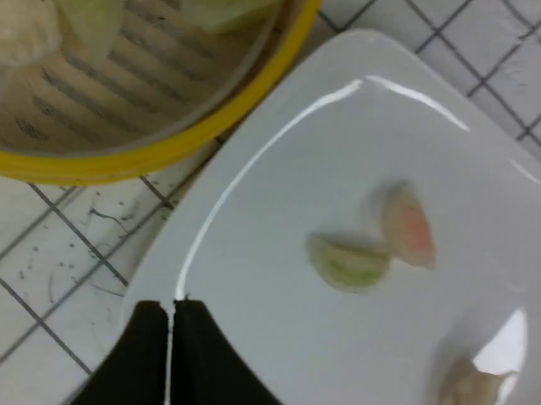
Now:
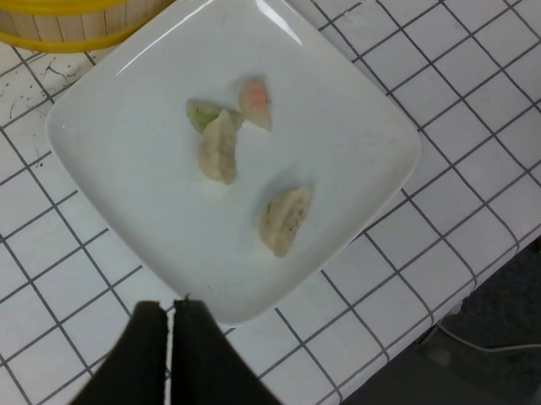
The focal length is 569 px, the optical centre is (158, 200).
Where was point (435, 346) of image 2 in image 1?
hidden
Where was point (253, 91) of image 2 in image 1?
[411, 220]
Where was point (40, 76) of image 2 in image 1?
[81, 226]
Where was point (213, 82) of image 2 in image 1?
[342, 203]
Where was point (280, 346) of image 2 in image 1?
out of view
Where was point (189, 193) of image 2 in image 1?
[332, 379]
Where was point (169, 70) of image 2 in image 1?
[276, 195]
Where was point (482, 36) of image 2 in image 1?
out of view
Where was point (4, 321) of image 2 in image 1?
out of view
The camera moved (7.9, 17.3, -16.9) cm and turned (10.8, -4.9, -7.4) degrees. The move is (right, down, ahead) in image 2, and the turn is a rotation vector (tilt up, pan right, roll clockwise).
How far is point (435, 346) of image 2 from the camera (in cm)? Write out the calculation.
Match in image 1: hidden, so can't triangulate
Depth ≈ 119.0 cm
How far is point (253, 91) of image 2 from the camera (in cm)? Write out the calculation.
Match in image 1: (411, 220)
Lens distortion: small
Without the rotation = (411, 220) rotated by (-10.8, 4.9, 7.4) degrees = (469, 371)
Parallax in y = 371 - 91 = 280 px
Pixels from centre = 371 - 200 = 171 px
Depth = (focal length × move down - pixels from centre × move ahead) / parallax = (569 × 17.3 - 171 × (-16.9)) / 280 = (9843.7 - (-2889.9)) / 280 = 12733.6 / 280 = 45.5 cm
